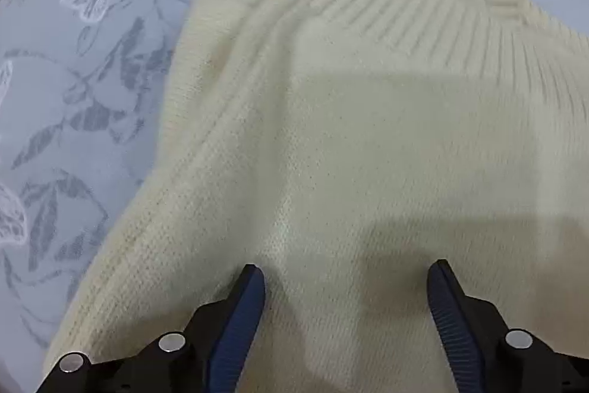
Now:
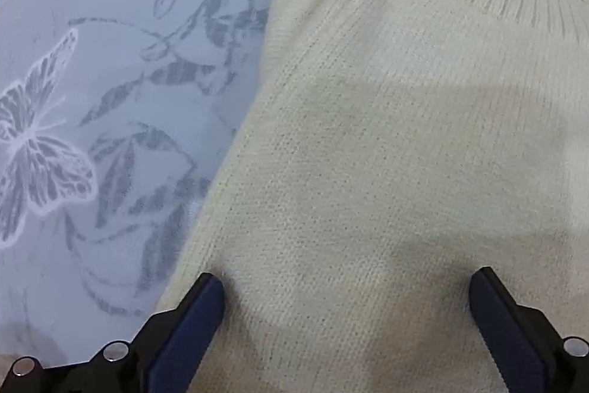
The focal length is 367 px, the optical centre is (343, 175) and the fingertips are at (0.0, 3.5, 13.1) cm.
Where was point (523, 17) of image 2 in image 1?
[438, 53]
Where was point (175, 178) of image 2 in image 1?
[90, 228]
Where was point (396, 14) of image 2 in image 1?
[293, 60]
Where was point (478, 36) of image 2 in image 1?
[382, 78]
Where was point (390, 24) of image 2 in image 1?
[285, 71]
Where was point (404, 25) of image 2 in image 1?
[300, 72]
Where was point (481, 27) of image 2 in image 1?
[387, 68]
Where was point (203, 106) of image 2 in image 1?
[114, 155]
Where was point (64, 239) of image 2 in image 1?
[4, 278]
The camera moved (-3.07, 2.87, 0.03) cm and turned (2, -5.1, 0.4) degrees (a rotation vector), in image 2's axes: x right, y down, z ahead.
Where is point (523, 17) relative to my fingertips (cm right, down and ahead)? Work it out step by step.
In image 1: (438, 53)
Lens distortion: too large to triangulate
Depth by eye ≈ 14.7 cm
Right of the camera ≈ 8.5 cm
Down from the camera ≈ -7.5 cm
Offset = (right, down, depth) − fingertips = (8.5, -7.5, 14.7) − (0.0, 3.5, 13.1) = (8.5, -11.0, 1.6) cm
Would the fingertips close on that exact spot? no
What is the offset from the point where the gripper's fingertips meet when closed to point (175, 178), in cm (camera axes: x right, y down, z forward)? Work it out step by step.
In image 1: (90, 228)
Lens distortion: too large to triangulate
Depth by eye ≈ 14.7 cm
Right of the camera ≈ -7.3 cm
Down from the camera ≈ 0.1 cm
Offset = (right, down, depth) − fingertips = (-7.3, 0.1, 14.7) − (0.0, 3.5, 13.1) = (-7.3, -3.4, 1.6) cm
Would the fingertips close on that exact spot? no
